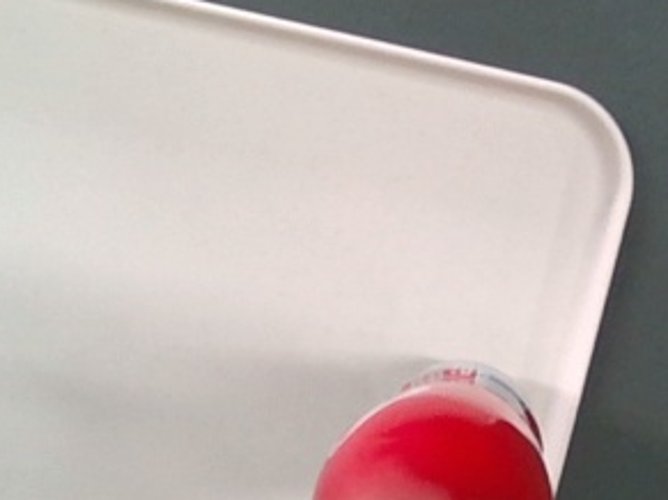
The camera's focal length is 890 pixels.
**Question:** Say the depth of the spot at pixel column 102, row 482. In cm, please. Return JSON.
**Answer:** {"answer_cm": 35.5}

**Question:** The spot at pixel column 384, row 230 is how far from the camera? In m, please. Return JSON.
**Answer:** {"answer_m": 0.329}

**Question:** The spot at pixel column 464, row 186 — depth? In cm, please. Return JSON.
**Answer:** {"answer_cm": 32.2}

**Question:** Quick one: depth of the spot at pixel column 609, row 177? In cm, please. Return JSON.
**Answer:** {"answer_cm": 31.3}

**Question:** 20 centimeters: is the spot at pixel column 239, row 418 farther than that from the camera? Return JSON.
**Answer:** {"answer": true}

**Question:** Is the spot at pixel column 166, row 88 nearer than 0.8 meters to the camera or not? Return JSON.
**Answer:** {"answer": true}

